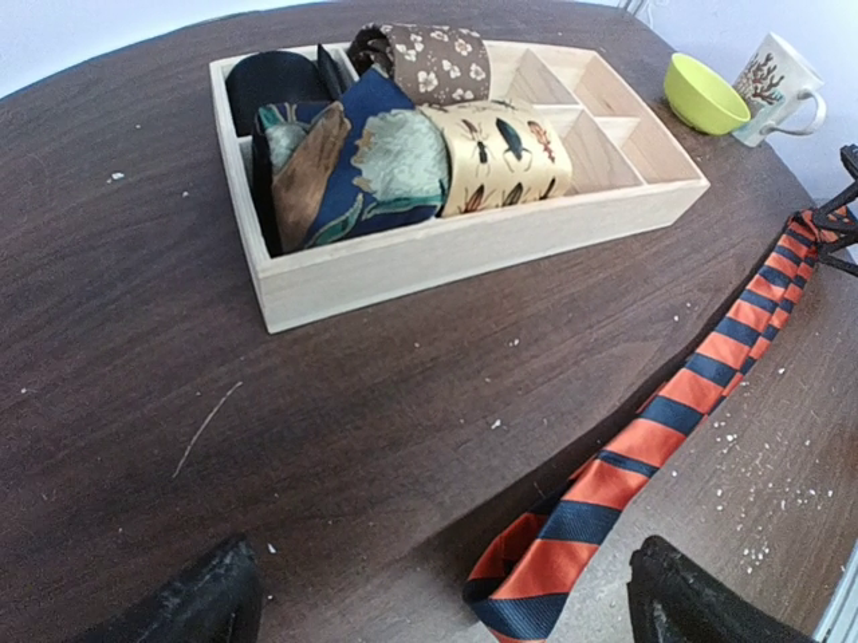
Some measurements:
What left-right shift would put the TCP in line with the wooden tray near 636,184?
right by 12.0 cm
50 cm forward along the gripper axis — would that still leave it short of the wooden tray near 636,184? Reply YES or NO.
NO
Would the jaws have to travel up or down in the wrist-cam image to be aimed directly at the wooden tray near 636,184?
up
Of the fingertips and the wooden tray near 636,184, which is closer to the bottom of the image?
the fingertips
